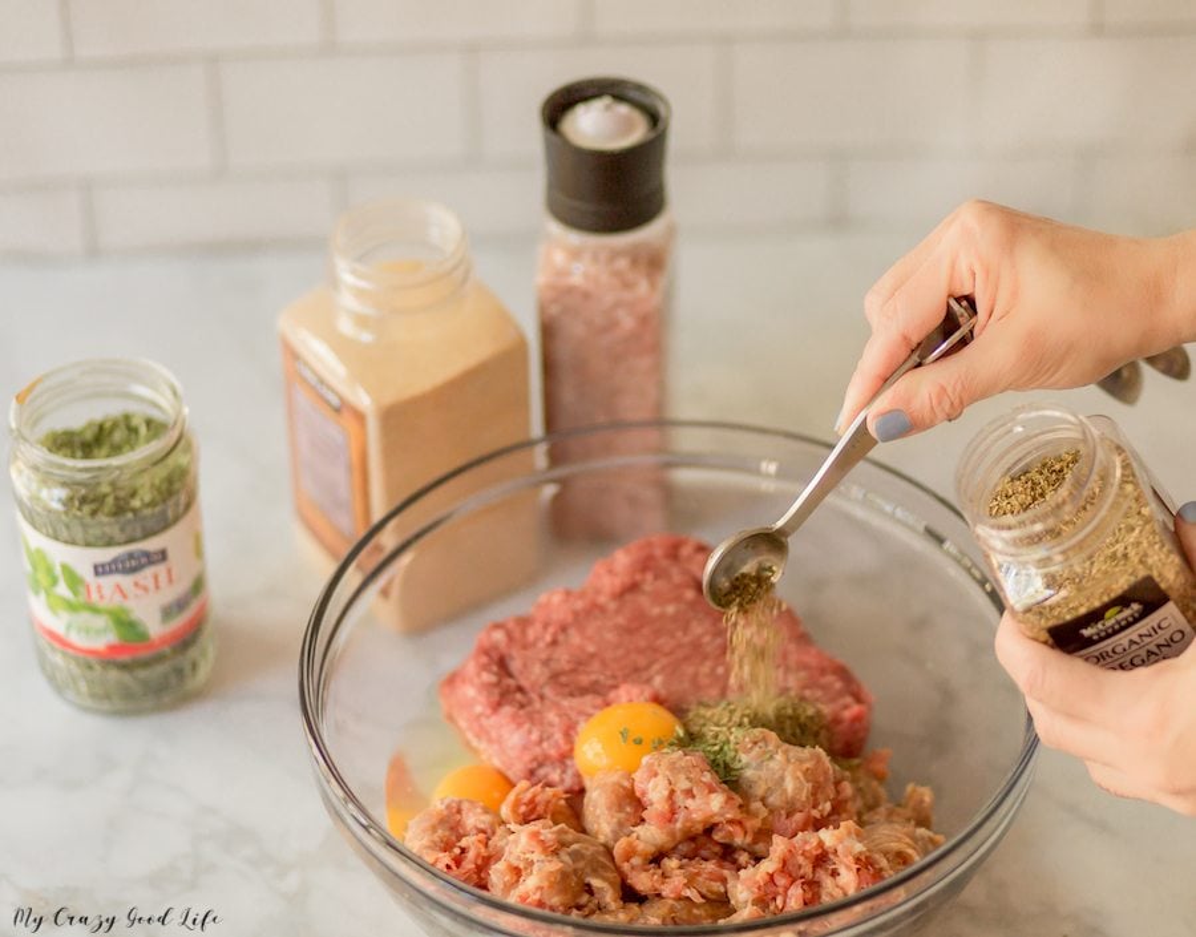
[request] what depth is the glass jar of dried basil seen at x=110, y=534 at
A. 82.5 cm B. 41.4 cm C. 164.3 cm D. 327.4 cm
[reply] A
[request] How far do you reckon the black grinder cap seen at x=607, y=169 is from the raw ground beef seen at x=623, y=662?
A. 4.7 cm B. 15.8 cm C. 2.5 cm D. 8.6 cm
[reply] B
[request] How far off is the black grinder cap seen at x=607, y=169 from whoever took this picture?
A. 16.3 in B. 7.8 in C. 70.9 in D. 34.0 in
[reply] D
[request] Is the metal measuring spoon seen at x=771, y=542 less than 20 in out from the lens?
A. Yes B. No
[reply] B
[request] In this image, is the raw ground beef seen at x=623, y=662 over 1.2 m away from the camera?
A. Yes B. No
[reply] B
